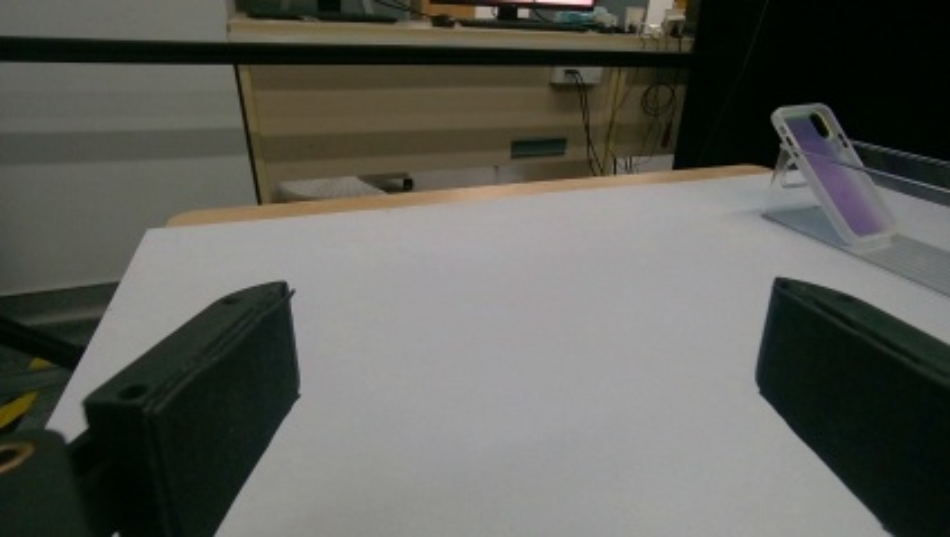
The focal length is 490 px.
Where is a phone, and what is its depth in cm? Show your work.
Pixel: (809, 130)
Edge pixels: (794, 106), (875, 241)
Span in pixels = sqrt((875 - 794)^2 + (241 - 106)^2) = 157 px
True span: about 15.1 cm
Distance from the camera = focal length * true span / span in pixels = 490 * 15.1 / 157 = 47.1 cm
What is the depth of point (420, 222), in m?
0.440
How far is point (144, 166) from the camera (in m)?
1.224
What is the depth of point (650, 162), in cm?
179.1
